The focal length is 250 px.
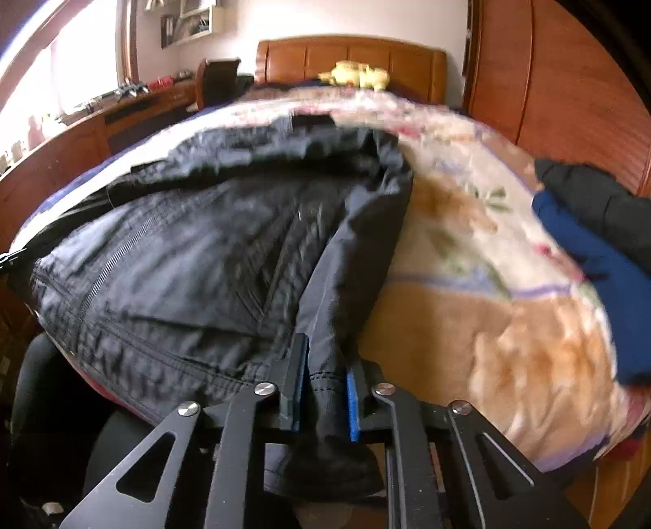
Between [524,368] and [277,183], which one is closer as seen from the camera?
[524,368]

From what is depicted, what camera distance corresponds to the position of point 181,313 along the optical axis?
138mm

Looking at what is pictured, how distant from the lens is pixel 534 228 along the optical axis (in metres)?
0.27

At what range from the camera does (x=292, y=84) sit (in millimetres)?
1298

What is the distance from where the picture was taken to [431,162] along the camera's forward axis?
0.41m

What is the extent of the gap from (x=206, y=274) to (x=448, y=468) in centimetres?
16.8

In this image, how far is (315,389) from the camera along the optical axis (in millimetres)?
90

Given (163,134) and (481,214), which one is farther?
(163,134)

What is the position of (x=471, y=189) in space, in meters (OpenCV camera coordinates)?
(0.241, -0.141, 0.342)

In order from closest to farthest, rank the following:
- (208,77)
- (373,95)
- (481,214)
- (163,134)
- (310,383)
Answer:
(310,383) → (481,214) → (163,134) → (208,77) → (373,95)

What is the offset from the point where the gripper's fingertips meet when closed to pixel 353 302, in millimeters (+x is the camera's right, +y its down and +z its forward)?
(16, -22, 11)

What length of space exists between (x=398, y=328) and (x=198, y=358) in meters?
0.12

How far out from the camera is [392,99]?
3.819 feet

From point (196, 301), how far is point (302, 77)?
1924 millimetres

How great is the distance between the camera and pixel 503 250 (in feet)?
0.74

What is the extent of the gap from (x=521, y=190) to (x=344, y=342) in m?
0.47

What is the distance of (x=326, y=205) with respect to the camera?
0.24 m

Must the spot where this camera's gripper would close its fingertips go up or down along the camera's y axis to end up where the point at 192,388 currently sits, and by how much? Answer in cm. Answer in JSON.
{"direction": "down", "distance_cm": 2.3}

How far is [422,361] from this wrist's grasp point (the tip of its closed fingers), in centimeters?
6.3

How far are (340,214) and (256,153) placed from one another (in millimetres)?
169

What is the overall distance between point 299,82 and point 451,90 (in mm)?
1123

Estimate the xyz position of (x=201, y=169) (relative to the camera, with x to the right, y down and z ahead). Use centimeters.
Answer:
(-15.9, -14.0, 28.1)

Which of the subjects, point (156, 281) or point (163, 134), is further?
point (163, 134)

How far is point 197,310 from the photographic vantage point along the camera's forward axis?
0.462 ft

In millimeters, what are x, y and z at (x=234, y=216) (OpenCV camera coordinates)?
(-81, -55, 215)

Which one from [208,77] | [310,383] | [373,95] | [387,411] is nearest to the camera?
[387,411]

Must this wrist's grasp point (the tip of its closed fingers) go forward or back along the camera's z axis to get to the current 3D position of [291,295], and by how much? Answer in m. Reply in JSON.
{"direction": "forward", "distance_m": 0.032}
